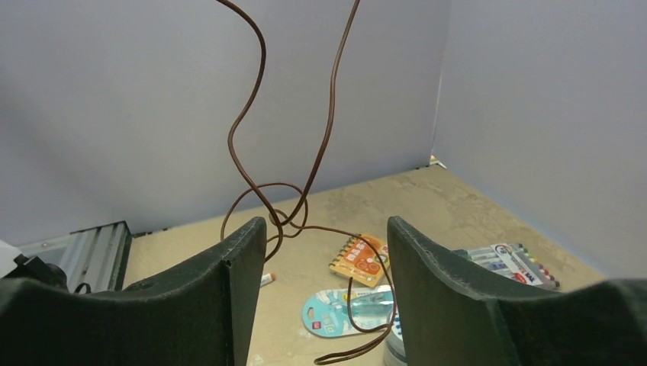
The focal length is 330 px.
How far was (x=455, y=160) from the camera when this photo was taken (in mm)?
789

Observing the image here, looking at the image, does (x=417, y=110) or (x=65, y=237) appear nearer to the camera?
(x=65, y=237)

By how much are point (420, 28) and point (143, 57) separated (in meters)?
0.54

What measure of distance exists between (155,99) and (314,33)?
0.32 m

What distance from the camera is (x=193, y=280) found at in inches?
2.95

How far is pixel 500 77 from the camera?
24.25 inches

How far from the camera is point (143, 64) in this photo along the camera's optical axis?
1.820 ft

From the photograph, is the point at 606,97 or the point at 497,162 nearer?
the point at 606,97

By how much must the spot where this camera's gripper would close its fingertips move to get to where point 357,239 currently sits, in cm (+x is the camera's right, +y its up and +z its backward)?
(5.0, -7.5, -43.3)

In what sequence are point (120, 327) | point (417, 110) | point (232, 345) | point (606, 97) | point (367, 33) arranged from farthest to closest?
point (417, 110) > point (367, 33) > point (606, 97) > point (232, 345) > point (120, 327)

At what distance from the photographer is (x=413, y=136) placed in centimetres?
83.0

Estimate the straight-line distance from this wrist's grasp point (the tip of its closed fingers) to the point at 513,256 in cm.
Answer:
49.1

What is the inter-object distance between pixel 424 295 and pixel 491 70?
2.184 ft

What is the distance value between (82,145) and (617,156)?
0.85 metres

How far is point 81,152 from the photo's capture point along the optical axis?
23.06 inches

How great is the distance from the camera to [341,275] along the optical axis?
527 millimetres

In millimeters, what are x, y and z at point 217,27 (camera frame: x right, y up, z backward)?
(-193, 278, -569)

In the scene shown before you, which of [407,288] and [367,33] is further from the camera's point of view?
[367,33]

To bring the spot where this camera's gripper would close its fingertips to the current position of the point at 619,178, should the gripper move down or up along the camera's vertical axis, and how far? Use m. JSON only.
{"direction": "up", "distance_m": 0.030}

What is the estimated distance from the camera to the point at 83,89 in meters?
0.54

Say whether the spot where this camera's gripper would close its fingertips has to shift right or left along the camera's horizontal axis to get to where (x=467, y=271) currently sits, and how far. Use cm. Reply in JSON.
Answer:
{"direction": "right", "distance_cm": 3.7}

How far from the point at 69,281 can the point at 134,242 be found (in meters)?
0.12

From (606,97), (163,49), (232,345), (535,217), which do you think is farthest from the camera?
(535,217)

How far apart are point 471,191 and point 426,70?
0.29 meters

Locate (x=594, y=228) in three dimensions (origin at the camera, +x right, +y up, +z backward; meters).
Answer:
(0.412, -0.062, -0.509)

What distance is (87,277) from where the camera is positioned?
542 millimetres

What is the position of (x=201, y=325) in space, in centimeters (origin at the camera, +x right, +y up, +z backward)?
(-2.8, -3.0, -7.3)
